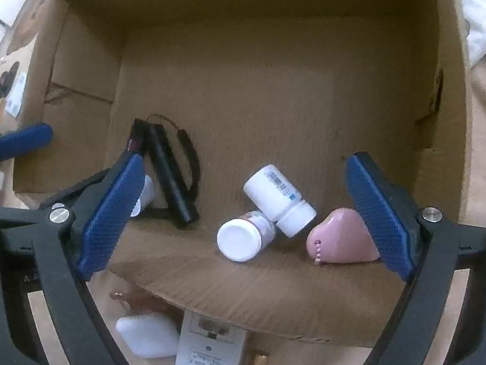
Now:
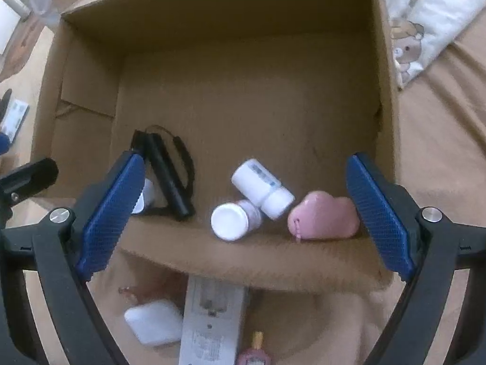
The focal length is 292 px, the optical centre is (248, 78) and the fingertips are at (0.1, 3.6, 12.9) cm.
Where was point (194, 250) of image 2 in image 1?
[196, 271]
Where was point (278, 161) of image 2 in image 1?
[299, 168]
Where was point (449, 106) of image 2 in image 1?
out of view
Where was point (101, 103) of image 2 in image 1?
[98, 86]
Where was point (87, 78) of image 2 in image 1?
[83, 56]
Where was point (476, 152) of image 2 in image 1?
out of view
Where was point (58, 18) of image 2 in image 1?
out of view
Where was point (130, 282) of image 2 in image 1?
[123, 288]
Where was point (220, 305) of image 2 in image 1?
[222, 326]
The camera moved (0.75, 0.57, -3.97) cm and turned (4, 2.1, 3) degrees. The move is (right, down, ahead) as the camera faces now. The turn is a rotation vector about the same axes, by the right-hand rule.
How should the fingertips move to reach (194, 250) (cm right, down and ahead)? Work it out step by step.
Match in image 1: (196, 271)
Lens distortion: too large to triangulate
Depth: about 16.2 cm
Right of the camera: about -3.5 cm
Down from the camera: about 11.0 cm
From the fingertips = (right, down, depth) - fingertips = (-3.5, 11.0, 16.2) - (0.1, 3.6, 12.9) = (-3.6, 7.4, 3.3) cm
Is that point where the fingertips would close? no
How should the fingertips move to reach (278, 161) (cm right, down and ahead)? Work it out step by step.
Match in image 1: (299, 168)
Lens distortion: small
Without the rotation = (299, 168) rotated by (-4, -2.1, -3) degrees = (294, 188)
Parallax in y = 188 - 161 = 27 px
Pixels from centre = 188 - 78 = 110 px
Depth = (focal length * move down - pixels from centre * move ahead) / parallax = (292 * 0.57 - 110 * (-3.97)) / 27 = (166.44 - (-436.7)) / 27 = 603.14 / 27 = 22.3 cm
Right of the camera: about 2.4 cm
Down from the camera: about 6.5 cm
From the fingertips = (right, down, depth) - fingertips = (2.4, 6.5, 22.3) - (0.1, 3.6, 12.9) = (2.3, 2.9, 9.4) cm
Is that point where the fingertips would close? no
